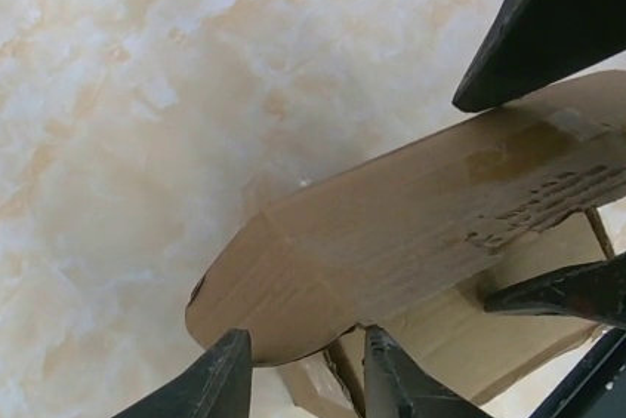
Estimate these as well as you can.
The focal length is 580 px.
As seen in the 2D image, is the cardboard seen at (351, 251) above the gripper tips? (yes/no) yes
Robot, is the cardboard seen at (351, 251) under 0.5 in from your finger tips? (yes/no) no
